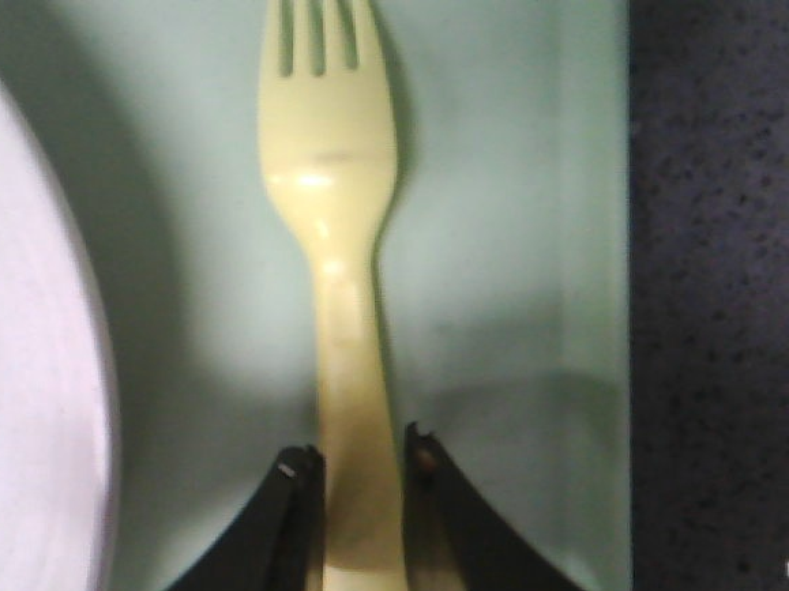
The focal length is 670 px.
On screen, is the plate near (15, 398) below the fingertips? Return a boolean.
False.

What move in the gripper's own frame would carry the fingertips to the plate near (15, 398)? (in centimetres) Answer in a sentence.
The move is 7.4 centimetres to the left, 0.3 centimetres up and 3.0 centimetres forward.

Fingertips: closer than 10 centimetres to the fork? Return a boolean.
true

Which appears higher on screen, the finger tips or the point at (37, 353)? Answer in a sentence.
In the shot, the point at (37, 353) appears higher than the finger tips.

